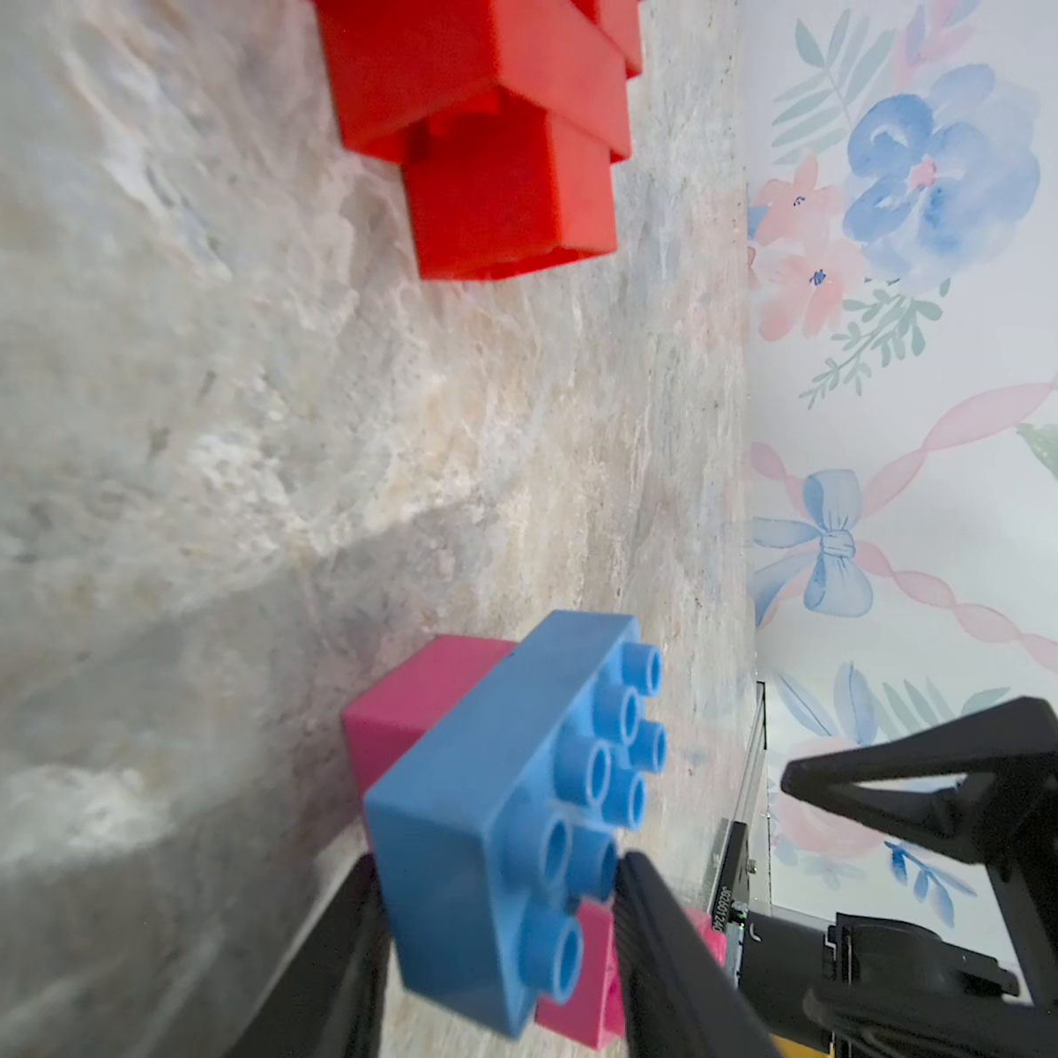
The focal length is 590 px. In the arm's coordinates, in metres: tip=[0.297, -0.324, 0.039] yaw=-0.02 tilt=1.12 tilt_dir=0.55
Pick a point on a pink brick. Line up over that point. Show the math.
Pink brick: at (419, 700)
Spot straight below the gripper: (505, 874)
Gap right in the image ≈ -0.005 m
Gap up in the image ≈ 0.025 m
Image right, in the arm's axes = (cos(yaw), sin(yaw)) = (cos(-0.02), sin(-0.02)) = (1.000, -0.020)
Image up, in the arm's axes = (-sin(yaw), cos(yaw)) = (0.020, 1.000)
Move = gap right × image right + gap up × image up = -0.005 × (1.000, -0.020) + 0.025 × (0.020, 1.000) = (-0.005, 0.025) m
Goal = tip + move = (0.297, -0.324) + (-0.005, 0.025) = (0.292, -0.299) m
Length of the move = √((-0.005)² + 0.025²) = 0.025 m
Lined up to begin with (within 0.02 m)? 0.025 ≥ 0.02, so no
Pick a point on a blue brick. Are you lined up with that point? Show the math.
Blue brick: at (497, 807)
Spot straight below the gripper: (505, 874)
Gap right in the image ≈ -0.021 m
Gap up in the image ≈ 0.019 m
Image right, in the arm's axes = (cos(yaw), sin(yaw)) = (cos(-0.02), sin(-0.02)) = (1.000, -0.020)
Image up, in the arm's axes = (-sin(yaw), cos(yaw)) = (0.020, 1.000)
Move = gap right × image right + gap up × image up = -0.021 × (1.000, -0.020) + 0.019 × (0.020, 1.000) = (-0.021, 0.019) m
Goal = tip + move = (0.297, -0.324) + (-0.021, 0.019) = (0.276, -0.305) m
Length of the move = √((-0.021)² + 0.019²) = 0.028 m
Lined up (within 0.02 m)? 0.028 ≥ 0.02, so no
